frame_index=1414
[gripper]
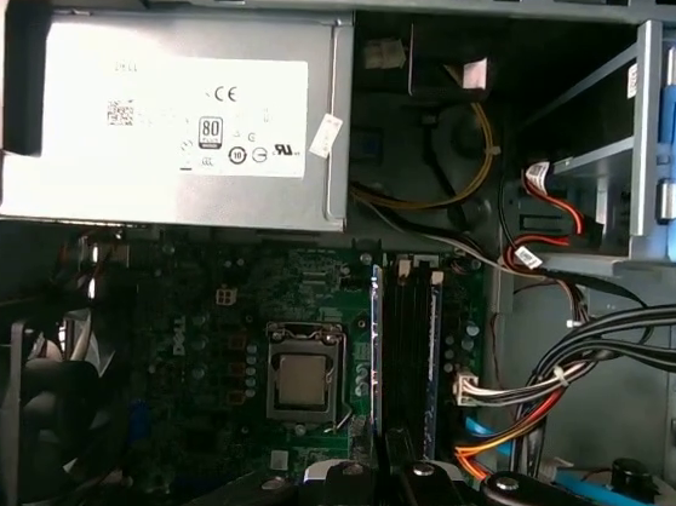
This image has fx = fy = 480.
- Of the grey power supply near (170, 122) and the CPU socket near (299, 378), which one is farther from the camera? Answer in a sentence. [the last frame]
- The CPU socket is further away.
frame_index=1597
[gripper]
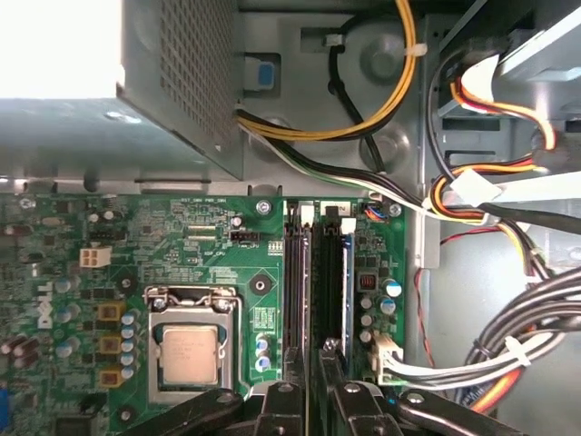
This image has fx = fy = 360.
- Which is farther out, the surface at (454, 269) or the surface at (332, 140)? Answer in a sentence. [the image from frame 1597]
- That's the surface at (454, 269).
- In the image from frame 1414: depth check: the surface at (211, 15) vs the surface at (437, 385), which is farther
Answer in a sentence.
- The surface at (437, 385), it's more distant.
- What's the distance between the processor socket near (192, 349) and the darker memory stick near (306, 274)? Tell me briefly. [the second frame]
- 0.078 m
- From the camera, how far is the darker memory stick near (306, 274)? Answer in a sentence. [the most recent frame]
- The depth is 0.175 m.
